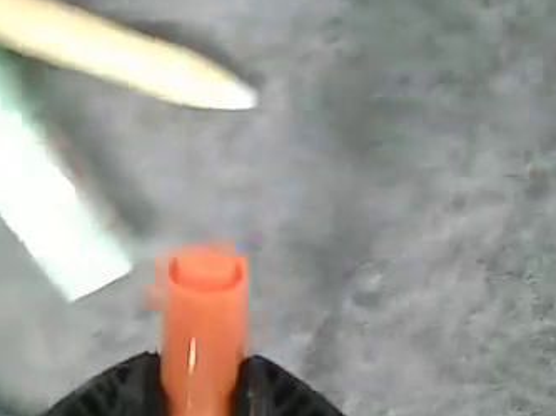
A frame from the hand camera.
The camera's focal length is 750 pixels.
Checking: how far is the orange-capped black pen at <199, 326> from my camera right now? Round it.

12 centimetres

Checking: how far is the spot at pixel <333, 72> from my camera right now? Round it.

17 centimetres

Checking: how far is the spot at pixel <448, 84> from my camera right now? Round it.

17 centimetres

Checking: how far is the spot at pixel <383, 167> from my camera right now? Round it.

18 centimetres

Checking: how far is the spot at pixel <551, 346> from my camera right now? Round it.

20 centimetres

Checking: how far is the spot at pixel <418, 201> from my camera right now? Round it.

18 centimetres

